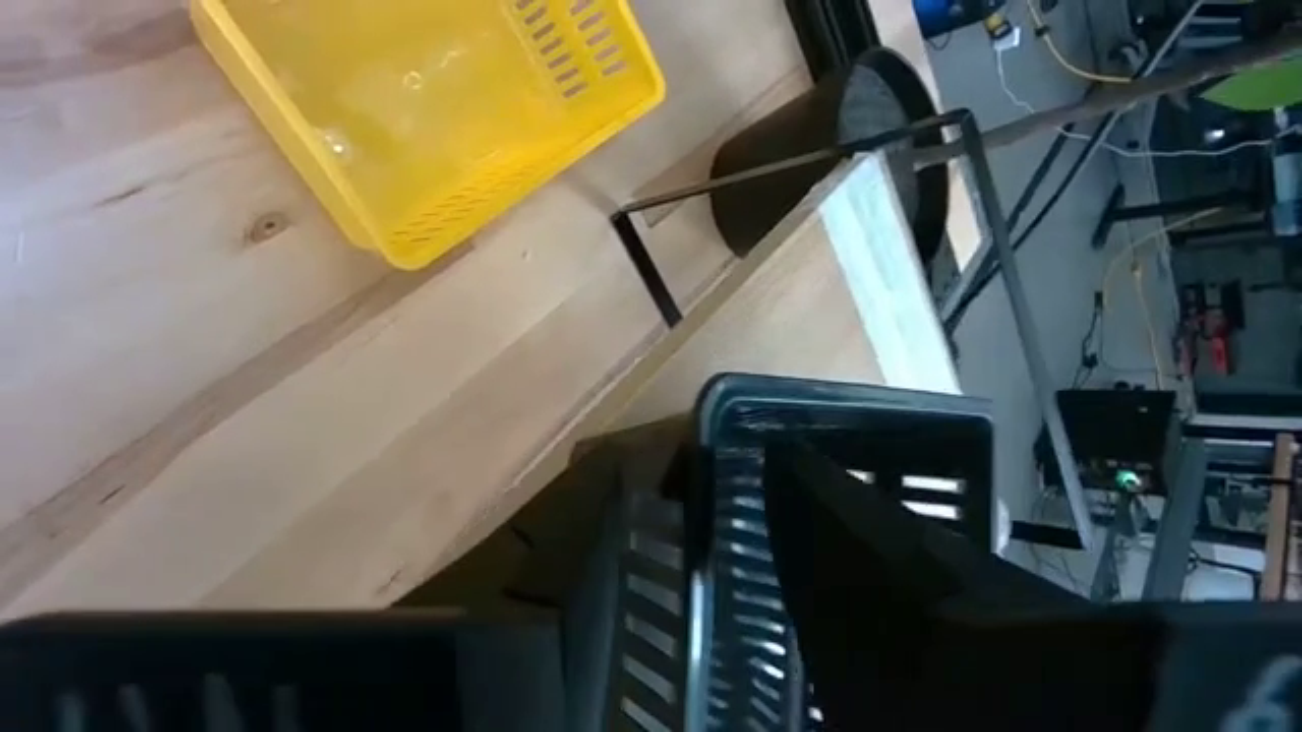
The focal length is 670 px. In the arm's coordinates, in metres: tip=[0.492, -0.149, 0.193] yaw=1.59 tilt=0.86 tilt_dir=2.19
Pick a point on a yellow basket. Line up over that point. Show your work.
Yellow basket: at (432, 102)
Going straight down, the gripper lands at: (315, 444)
Error right in the image ≈ 0.037 m
Error up in the image ≈ 0.141 m
Image right, in the arm's axes = (cos(yaw), sin(yaw)) = (cos(1.59), sin(1.59)) = (-0.019, 1.000)
Image up, in the arm's axes = (-sin(yaw), cos(yaw)) = (-1.000, -0.019)
Move = error right × image right + error up × image up = 0.037 × (-0.019, 1.000) + 0.141 × (-1.000, -0.019) = (-0.142, 0.034) m
Goal = tip + move = (0.492, -0.149) + (-0.142, 0.034) = (0.350, -0.115) m
Length of the move = √((-0.142)² + 0.034²) = 0.146 m
Lined up before the move (within 0.02 m)? 0.146 ≥ 0.02, so no
